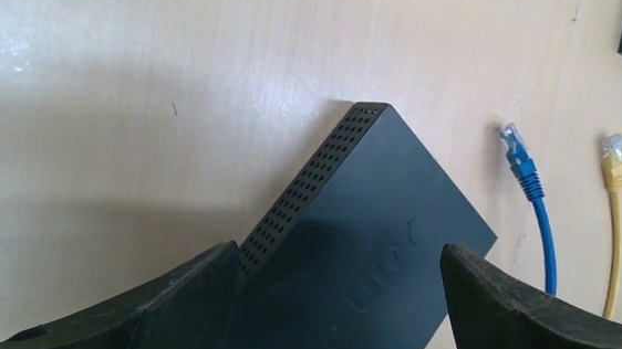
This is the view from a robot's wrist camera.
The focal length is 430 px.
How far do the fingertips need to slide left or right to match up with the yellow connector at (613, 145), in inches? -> About 7.2 inches to the right, I think.
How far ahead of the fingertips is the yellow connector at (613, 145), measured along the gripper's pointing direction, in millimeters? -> Something like 134 millimeters.
